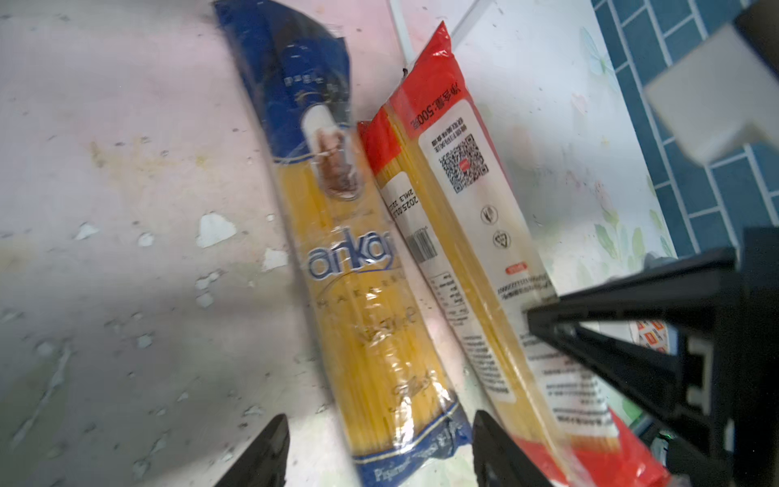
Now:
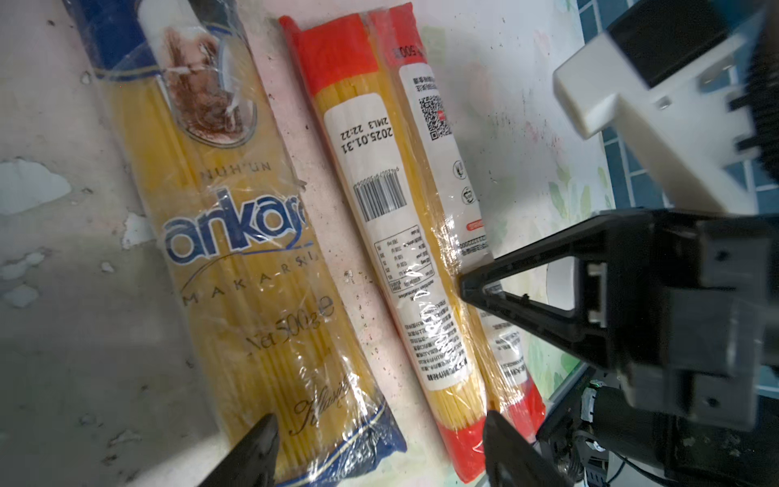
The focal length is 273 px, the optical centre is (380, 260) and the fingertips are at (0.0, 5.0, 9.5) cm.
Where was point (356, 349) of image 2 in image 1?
[433, 351]
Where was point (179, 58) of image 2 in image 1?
[323, 147]
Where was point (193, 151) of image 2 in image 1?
[329, 204]
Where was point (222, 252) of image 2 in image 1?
[345, 271]
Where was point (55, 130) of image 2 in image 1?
[232, 195]
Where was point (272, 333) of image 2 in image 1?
[377, 330]
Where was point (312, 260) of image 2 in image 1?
[401, 278]
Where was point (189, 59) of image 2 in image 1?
[328, 146]
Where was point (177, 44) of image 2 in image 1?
[322, 138]
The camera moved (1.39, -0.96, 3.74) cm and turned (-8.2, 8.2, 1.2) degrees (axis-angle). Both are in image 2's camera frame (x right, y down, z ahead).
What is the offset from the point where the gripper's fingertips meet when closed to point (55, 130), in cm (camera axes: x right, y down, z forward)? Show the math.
Match in image 1: (232, 195)
Lens distortion: small
With the camera's turn undone = (232, 195) rotated by (8.2, -8.2, -1.2) degrees = (166, 147)
Disparity in x = 166 - 55 = 111 px
Pixels from centre = 166 - 380 = -214 px
Depth = (focal length * move right - pixels from centre * move ahead) / disparity = (273 * 1.39 - (-214) * 3.74) / 111 = (379.47 - (-800.36)) / 111 = 1179.83 / 111 = 10.6 cm
Right of the camera ~ -12.6 cm
Down from the camera ~ -4.8 cm
From the fingertips = (right, down, depth) - fingertips = (-12.6, -4.8, 10.6) - (0.0, 5.0, 9.5) = (-12.6, -9.8, 1.1) cm
Between the fingers? no
